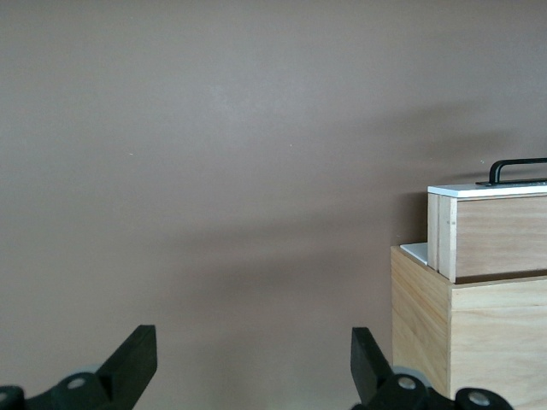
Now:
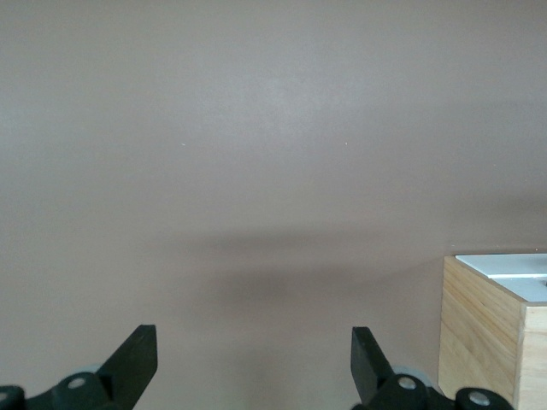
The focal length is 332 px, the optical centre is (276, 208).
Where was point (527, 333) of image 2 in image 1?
[454, 313]
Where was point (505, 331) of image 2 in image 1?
[438, 313]
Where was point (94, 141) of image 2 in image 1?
[39, 155]
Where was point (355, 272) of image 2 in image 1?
[308, 268]
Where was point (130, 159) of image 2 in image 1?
[78, 171]
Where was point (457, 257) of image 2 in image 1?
[401, 246]
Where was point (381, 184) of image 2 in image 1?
[327, 182]
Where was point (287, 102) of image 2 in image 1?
[231, 108]
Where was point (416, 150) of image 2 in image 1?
[358, 148]
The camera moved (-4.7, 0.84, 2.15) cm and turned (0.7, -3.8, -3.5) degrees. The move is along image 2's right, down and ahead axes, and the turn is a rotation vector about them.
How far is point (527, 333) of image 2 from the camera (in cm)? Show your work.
Same point in image 1: (454, 313)
Lens distortion: small
Without the rotation = (454, 313) rotated by (-0.7, 3.8, 3.5) degrees = (477, 333)
Parallax in x = 477 - 527 = -50 px
Pixels from centre = 477 - 276 = 201 px
Depth = (focal length * move right - pixels from centre * move ahead) / parallax = (332 * (-4.7) - 201 * 2.15) / (-50) = (-1560.4 - 432.15) / (-50) = -1992.55 / (-50) = 39.9 cm
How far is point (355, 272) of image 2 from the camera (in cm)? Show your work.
Same point in image 1: (308, 268)
Lens distortion: small
Without the rotation = (308, 268) rotated by (-0.7, 3.8, 3.5) degrees = (327, 275)
Parallax in x = 327 - 355 = -28 px
Pixels from centre = 327 - 276 = 51 px
Depth = (focal length * move right - pixels from centre * move ahead) / parallax = (332 * (-4.7) - 51 * 2.15) / (-28) = (-1560.4 - 109.65) / (-28) = -1670.05 / (-28) = 59.6 cm
